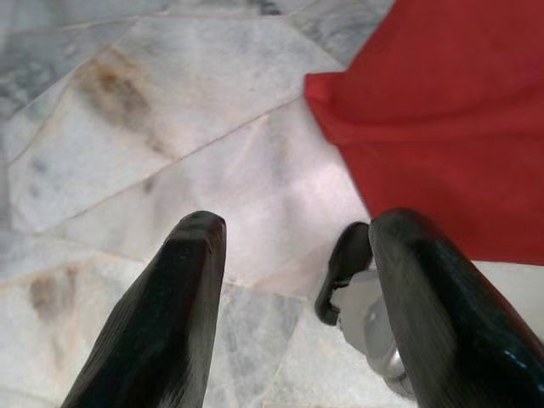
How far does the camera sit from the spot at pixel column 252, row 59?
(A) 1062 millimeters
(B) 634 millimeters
B
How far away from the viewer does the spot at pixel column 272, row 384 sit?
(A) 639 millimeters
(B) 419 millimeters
A
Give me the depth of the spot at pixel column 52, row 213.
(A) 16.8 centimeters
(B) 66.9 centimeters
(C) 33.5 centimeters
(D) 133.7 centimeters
B
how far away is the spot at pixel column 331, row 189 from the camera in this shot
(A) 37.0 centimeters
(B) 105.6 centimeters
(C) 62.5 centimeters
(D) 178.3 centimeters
C
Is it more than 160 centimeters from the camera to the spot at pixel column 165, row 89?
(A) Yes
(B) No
B
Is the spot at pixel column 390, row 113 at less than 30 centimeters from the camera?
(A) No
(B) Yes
A
